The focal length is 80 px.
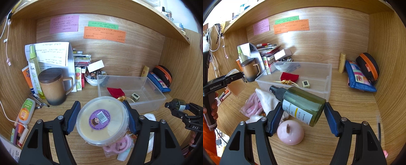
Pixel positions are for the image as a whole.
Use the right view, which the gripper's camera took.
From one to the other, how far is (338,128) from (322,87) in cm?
24.4

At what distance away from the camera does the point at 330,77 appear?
0.714 ft

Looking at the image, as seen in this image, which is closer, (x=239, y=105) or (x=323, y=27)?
(x=239, y=105)

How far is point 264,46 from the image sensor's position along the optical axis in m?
0.39

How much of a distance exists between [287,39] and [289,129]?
42.6cm

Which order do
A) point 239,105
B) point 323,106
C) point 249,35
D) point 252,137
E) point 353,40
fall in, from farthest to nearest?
point 249,35 → point 353,40 → point 239,105 → point 252,137 → point 323,106

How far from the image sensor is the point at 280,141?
0.15 metres

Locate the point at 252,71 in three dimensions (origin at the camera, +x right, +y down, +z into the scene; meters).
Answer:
(-0.270, -0.071, 0.355)

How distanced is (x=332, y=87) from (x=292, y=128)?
0.733ft

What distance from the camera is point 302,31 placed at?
336 mm

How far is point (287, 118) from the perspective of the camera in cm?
18.8

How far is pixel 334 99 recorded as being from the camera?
0.25m

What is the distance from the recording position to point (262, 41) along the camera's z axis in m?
0.42

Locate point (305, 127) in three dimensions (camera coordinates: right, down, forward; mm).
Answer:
(6, 114, 184)

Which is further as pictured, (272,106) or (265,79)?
(265,79)

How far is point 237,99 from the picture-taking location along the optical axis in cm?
27.3

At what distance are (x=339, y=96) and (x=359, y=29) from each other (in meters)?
0.34
